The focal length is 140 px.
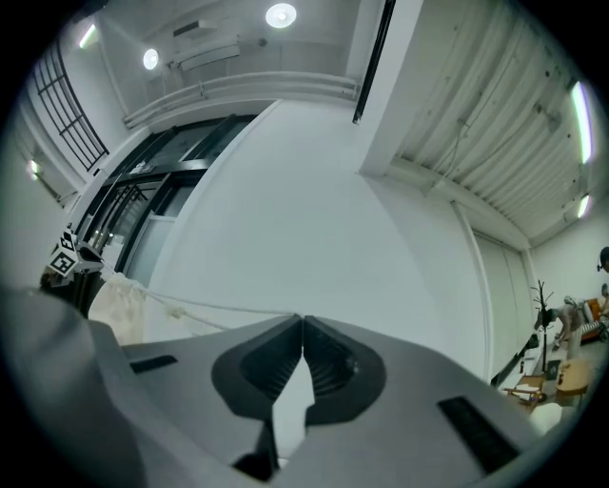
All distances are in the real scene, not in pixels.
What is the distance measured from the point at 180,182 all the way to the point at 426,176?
9.040 ft

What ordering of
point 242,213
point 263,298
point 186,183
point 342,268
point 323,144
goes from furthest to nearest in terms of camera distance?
point 186,183 → point 323,144 → point 242,213 → point 342,268 → point 263,298

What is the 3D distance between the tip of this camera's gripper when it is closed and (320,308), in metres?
0.55

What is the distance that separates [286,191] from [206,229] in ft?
1.77

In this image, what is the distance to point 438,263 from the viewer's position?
2.508 feet

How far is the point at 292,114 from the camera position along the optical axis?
5.246 ft

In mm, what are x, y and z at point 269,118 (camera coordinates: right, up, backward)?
(-475, 1635, -1488)

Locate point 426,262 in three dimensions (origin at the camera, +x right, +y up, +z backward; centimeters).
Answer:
(76.8, -11.5, -75.7)

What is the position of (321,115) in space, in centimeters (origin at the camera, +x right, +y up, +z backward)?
(21.4, 185.9, -166.4)

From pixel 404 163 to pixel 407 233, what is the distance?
0.73 m

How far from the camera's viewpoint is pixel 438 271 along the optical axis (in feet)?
2.42

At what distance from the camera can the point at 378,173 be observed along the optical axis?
40.72 inches

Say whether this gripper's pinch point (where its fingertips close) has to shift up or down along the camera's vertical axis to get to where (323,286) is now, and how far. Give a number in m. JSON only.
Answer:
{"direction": "down", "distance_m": 0.140}

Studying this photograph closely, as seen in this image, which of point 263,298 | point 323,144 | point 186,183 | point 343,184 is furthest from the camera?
point 186,183

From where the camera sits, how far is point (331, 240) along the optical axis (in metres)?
0.76

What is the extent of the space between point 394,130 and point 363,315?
3.685ft

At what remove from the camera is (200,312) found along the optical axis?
53.7 cm

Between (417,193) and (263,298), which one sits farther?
(417,193)

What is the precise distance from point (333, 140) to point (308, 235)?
1.19m

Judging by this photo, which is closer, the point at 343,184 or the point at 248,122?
the point at 343,184

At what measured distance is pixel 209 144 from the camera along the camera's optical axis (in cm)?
185.7

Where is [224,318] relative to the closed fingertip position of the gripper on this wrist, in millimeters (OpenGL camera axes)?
(-354, -273, -434)

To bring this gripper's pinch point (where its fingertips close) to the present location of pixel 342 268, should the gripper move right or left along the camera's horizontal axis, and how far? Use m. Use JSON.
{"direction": "right", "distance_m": 0.183}

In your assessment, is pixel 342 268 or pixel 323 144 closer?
pixel 342 268

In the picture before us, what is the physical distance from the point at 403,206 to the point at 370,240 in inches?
19.18

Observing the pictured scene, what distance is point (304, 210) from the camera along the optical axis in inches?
32.55

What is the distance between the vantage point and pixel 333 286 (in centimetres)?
65.0
